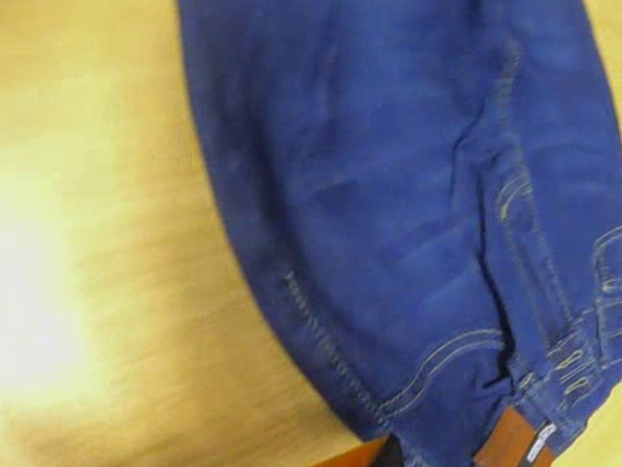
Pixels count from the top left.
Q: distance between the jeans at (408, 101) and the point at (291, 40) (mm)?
64
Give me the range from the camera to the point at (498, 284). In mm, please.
216
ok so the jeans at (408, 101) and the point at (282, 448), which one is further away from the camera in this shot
jeans at (408, 101)
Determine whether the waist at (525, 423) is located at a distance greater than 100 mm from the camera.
yes
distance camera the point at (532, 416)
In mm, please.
201
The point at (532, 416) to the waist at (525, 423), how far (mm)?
7
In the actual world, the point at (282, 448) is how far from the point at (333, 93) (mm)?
159
